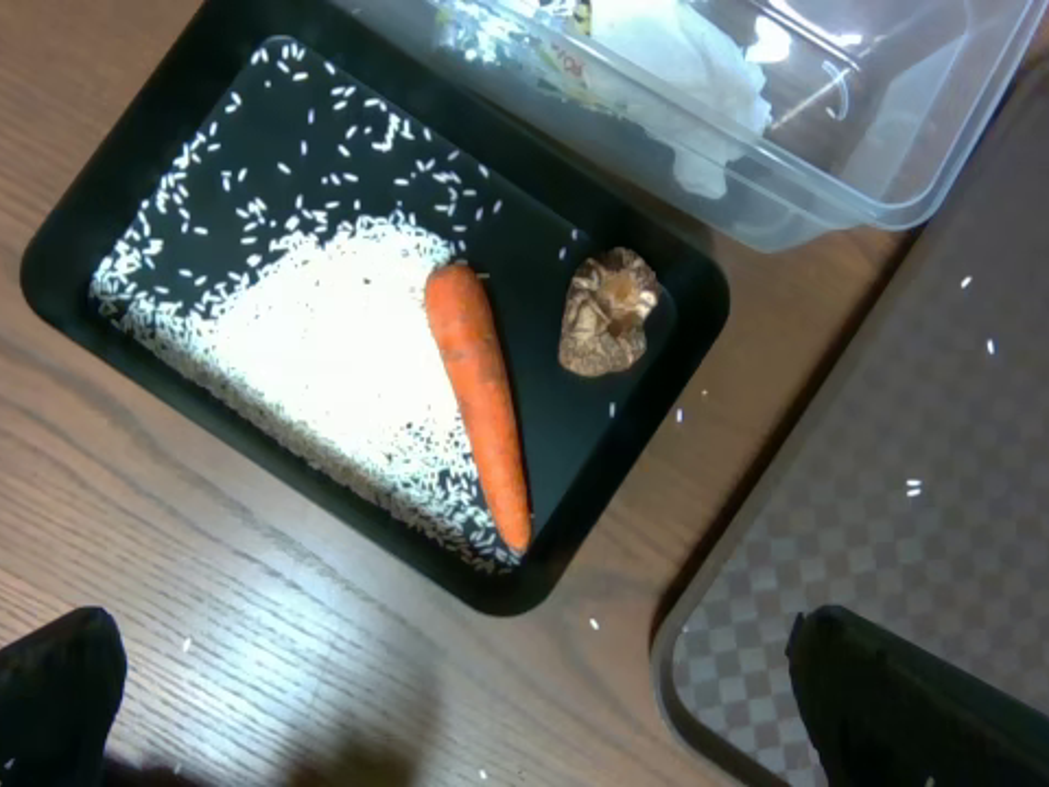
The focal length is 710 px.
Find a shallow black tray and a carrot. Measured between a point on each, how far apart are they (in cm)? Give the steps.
Shallow black tray: pixel (584, 444), depth ≈ 34.6 cm
Carrot: pixel (453, 298), depth ≈ 32.5 cm
Difference across the image ≈ 9.3 cm
Depth difference = 34.6 - 32.5 = 2.1 cm
Straight-line distance = √(difference across the image² + depth difference²) = √(9.3² + 2.1²) = 9.5 cm
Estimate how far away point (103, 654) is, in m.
0.091
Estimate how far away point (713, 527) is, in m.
0.350
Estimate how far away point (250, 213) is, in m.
0.351
